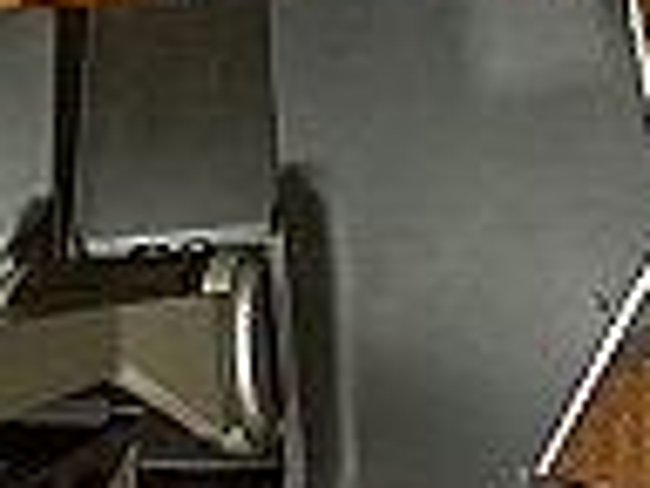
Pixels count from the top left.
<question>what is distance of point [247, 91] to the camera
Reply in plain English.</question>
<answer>Point [247, 91] lies at roughly 0.465 m from the camera.</answer>
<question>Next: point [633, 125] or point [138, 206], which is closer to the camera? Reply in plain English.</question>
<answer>Of point [138, 206] and point [633, 125], the one nearer the lens is point [633, 125].</answer>
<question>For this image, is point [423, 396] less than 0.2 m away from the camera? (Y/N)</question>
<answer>N</answer>
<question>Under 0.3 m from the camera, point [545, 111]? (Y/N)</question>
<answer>N</answer>
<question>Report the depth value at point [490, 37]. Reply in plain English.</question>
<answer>Point [490, 37] has a depth from the camera of 0.403 m.</answer>
